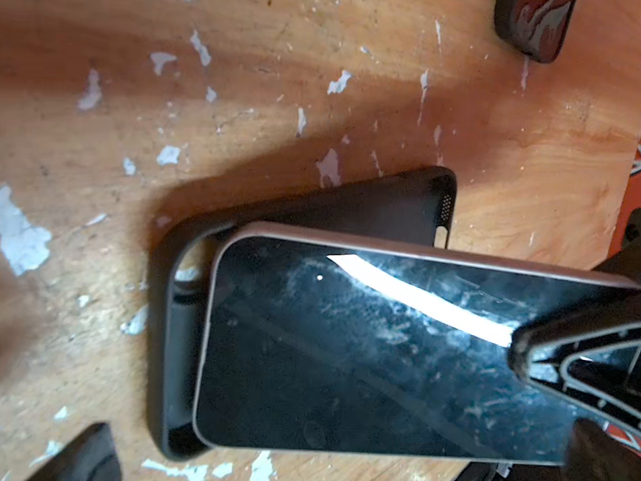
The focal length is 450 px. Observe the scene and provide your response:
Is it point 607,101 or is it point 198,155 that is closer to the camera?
point 198,155

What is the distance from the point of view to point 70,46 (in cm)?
9.6

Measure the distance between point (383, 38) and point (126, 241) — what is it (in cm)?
11.0

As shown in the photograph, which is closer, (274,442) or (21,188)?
(21,188)

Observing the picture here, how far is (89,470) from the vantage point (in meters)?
0.10

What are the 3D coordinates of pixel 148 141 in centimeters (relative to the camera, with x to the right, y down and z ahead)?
(-4.4, -2.4, 11.5)

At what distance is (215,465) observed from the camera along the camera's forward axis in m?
0.17

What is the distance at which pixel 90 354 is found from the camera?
12.5 cm

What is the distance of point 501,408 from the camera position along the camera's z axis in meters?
0.16

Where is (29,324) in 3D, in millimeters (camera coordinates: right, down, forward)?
(-68, 18, 111)

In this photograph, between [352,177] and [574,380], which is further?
[352,177]

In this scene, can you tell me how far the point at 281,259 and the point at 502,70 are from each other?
175 mm

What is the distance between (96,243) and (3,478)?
58mm

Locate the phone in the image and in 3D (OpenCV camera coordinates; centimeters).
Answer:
[350, 356], at (0.9, 3.2, 14.2)

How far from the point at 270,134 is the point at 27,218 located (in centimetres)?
6.8

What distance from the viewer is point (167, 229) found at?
0.418ft

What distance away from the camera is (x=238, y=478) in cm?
18.5

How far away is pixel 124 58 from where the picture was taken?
104mm
